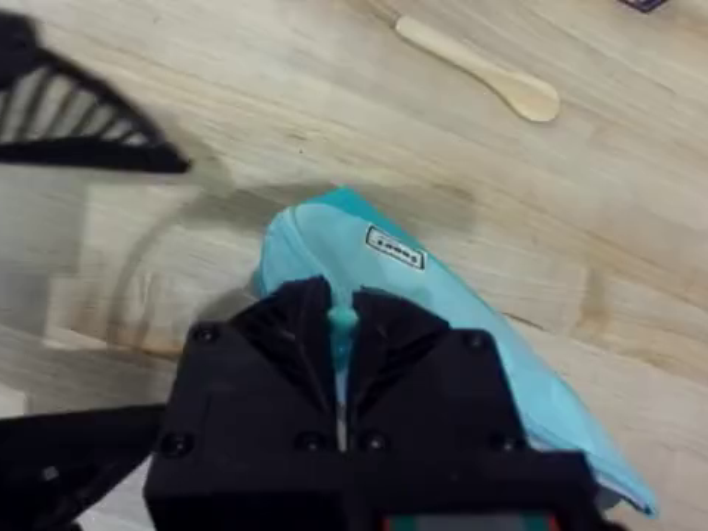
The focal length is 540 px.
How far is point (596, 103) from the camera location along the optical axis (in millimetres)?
340

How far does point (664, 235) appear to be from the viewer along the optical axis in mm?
349

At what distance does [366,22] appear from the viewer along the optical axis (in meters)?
0.316

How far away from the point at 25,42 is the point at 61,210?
173 mm

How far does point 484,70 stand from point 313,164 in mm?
118

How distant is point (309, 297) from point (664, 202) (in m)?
0.275

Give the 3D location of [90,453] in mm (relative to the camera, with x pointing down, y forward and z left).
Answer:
(67, 189, 94)

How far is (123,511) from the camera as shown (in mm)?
300

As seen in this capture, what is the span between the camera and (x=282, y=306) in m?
0.175

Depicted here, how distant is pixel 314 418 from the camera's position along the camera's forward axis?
13.3 centimetres

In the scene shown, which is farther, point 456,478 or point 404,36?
point 404,36

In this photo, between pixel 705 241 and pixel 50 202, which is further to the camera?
pixel 705 241

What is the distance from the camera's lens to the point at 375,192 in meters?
0.319

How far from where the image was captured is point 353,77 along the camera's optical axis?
31.6 cm

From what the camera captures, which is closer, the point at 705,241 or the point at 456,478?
the point at 456,478

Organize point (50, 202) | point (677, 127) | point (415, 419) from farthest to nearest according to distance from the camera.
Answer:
point (677, 127) → point (50, 202) → point (415, 419)

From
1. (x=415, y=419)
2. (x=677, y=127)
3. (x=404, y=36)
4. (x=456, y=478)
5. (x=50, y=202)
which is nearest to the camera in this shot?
(x=456, y=478)

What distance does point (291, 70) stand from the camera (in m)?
0.310

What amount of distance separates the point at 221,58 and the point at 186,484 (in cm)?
25.3

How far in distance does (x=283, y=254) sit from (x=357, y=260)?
0.031 metres

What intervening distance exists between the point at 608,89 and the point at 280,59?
20.4 centimetres

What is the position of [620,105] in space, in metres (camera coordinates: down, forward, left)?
(-0.101, 0.342, -0.167)

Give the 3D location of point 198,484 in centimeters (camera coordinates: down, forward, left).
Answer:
(4.8, 11.7, 3.4)
